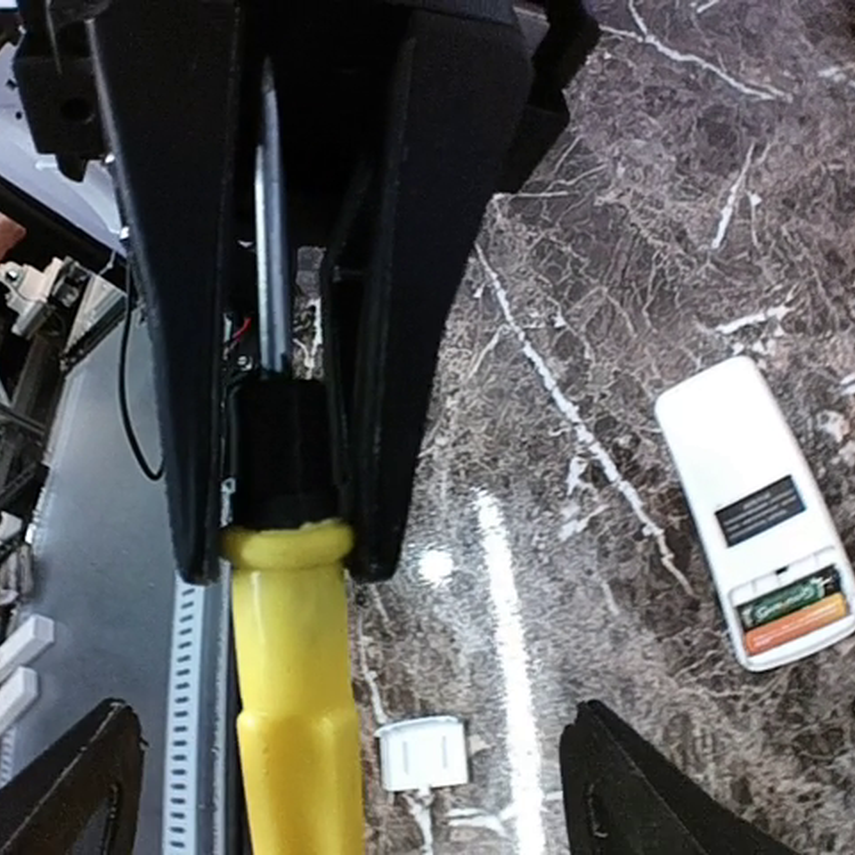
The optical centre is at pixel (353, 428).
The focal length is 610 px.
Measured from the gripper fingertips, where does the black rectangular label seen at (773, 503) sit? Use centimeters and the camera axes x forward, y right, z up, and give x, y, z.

(10.9, 16.8, 2.2)

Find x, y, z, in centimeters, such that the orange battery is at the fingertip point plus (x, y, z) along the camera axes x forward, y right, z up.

(8.0, 17.9, -1.6)

